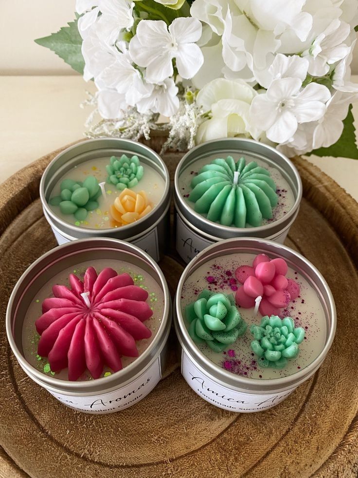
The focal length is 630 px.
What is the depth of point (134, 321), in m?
0.29
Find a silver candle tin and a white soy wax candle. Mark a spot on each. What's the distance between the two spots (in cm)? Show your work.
Silver candle tin: at (226, 380), depth ~ 28.0 cm
White soy wax candle: at (237, 354), depth ~ 29.8 cm
Difference across the image ~ 1.0 cm
Depth difference = 29.8 - 28.0 = 1.8 cm
Distance = sqrt(difference across the image**2 + depth difference**2) = sqrt(1.0**2 + 1.8**2) = 2.1 cm
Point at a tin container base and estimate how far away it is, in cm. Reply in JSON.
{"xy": [114, 382], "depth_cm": 27.8}
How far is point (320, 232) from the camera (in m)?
0.39
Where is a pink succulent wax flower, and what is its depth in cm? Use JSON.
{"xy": [92, 322], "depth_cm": 29.0}
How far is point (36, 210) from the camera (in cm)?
39.2
